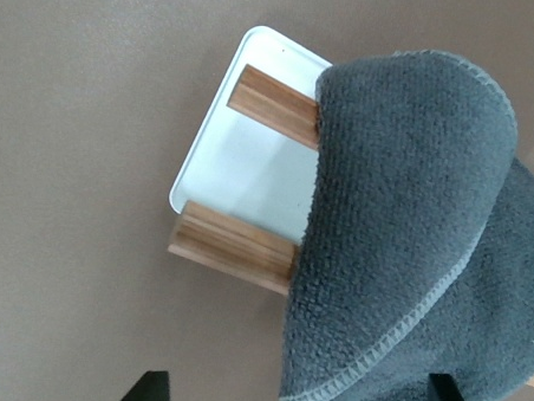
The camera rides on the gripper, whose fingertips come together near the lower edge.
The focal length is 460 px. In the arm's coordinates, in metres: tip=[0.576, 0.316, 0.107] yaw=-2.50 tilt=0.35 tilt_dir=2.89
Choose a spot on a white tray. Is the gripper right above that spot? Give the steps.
White tray: pixel (245, 170)
Spot straight below the gripper: (299, 384)
Error right in the picture ≈ -0.009 m
Error up in the picture ≈ 0.050 m
Picture right, in the arm's axes = (cos(yaw), sin(yaw)) = (cos(-2.50), sin(-2.50)) = (-0.801, -0.598)
Picture up, in the arm's axes = (-sin(yaw), cos(yaw)) = (0.598, -0.801)
Move = error right × picture right + error up × picture up = -0.009 × (-0.801, -0.598) + 0.050 × (0.598, -0.801) = (0.037, -0.035) m
New position = tip + move = (0.576, 0.316) + (0.037, -0.035) = (0.613, 0.281) m
Length of the move = √(0.037² + (-0.035)²) = 0.051 m
Lined up (within 0.02 m)? 0.051 ≥ 0.02, so no
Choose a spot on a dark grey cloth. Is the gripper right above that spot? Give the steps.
Dark grey cloth: pixel (441, 258)
Spot straight below the gripper: (299, 384)
Error right in the picture ≈ 0.040 m
Error up in the picture ≈ 0.056 m
Picture right, in the arm's axes = (cos(yaw), sin(yaw)) = (cos(-2.50), sin(-2.50)) = (-0.801, -0.598)
Picture up, in the arm's axes = (-sin(yaw), cos(yaw)) = (0.598, -0.801)
Move = error right × picture right + error up × picture up = 0.040 × (-0.801, -0.598) + 0.056 × (0.598, -0.801) = (0.001, -0.069) m
New position = tip + move = (0.576, 0.316) + (0.001, -0.069) = (0.577, 0.247) m
Length of the move = √(0.001² + (-0.069)²) = 0.069 m
Lined up (within 0.02 m)? 0.069 ≥ 0.02, so no
